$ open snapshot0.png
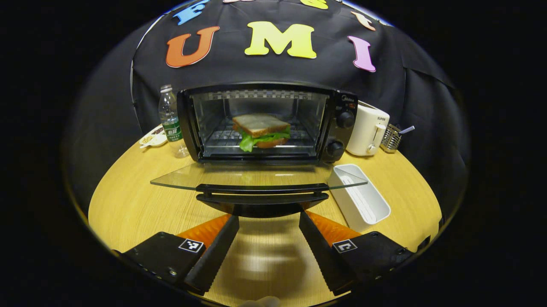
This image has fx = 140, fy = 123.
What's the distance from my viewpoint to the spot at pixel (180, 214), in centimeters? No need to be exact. 18
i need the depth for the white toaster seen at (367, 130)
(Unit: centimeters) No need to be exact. 27
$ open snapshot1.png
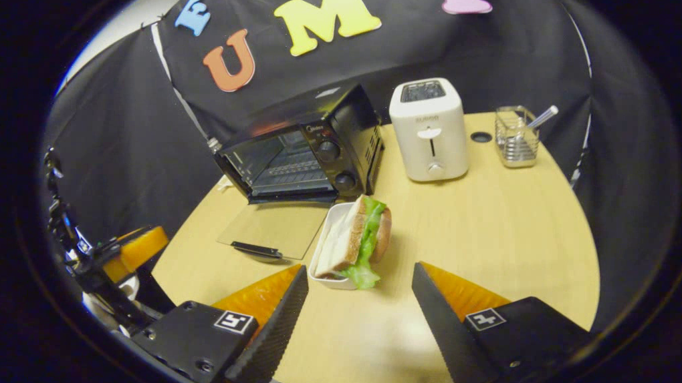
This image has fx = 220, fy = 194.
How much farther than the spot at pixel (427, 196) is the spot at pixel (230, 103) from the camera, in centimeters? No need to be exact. 51
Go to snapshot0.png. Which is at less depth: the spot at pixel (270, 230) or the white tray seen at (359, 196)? spot at pixel (270, 230)
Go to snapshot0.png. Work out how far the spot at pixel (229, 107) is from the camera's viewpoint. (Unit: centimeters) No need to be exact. 40
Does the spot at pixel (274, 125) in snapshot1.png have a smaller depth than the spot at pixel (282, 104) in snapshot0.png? yes
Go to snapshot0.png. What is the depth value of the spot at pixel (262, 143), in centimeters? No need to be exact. 25
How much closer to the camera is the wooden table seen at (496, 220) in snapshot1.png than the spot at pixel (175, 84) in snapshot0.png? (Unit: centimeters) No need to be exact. 21
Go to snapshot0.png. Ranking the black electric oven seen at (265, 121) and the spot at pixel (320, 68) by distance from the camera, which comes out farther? spot at pixel (320, 68)
